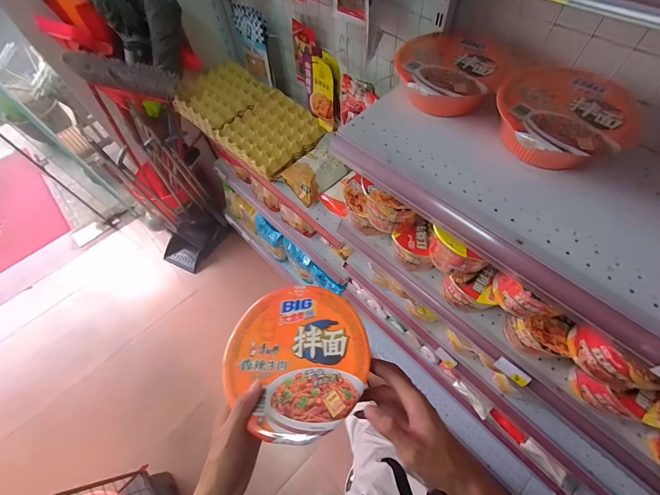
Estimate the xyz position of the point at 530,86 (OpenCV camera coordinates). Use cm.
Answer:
(30.3, -24.3, 44.4)

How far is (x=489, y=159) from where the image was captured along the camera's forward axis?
453 millimetres

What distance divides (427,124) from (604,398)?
1.736 feet

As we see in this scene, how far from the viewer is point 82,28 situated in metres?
1.122

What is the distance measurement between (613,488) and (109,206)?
2.442m

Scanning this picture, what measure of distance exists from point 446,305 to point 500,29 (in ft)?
1.704

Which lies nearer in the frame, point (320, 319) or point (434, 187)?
point (320, 319)

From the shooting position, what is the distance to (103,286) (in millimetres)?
1545

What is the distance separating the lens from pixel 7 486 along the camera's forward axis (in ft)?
3.680

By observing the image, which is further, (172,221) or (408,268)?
(172,221)

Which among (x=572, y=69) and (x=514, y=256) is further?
(x=572, y=69)

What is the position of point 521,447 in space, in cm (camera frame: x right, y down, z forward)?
(55.2, 57.8, 84.8)

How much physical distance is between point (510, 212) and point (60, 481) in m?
1.811

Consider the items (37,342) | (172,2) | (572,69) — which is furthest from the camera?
(37,342)

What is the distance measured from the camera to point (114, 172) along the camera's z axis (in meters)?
1.519

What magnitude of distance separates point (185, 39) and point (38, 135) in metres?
1.825

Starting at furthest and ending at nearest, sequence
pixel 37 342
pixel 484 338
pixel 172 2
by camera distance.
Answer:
pixel 37 342 > pixel 172 2 > pixel 484 338

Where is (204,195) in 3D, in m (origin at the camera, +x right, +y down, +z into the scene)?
(-0.730, -0.300, 1.705)

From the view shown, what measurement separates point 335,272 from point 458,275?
0.618m

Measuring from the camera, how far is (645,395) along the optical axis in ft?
1.450

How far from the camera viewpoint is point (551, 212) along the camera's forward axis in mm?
405

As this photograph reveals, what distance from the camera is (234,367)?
37.2 cm

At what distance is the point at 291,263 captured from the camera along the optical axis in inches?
53.69
